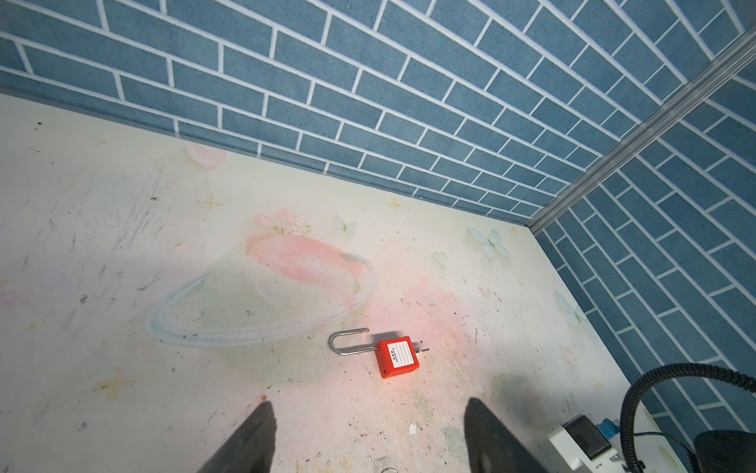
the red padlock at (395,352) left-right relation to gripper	right
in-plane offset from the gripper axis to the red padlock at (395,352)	right by 1.4 inches / down by 6.1 inches
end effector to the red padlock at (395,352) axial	7.2 inches
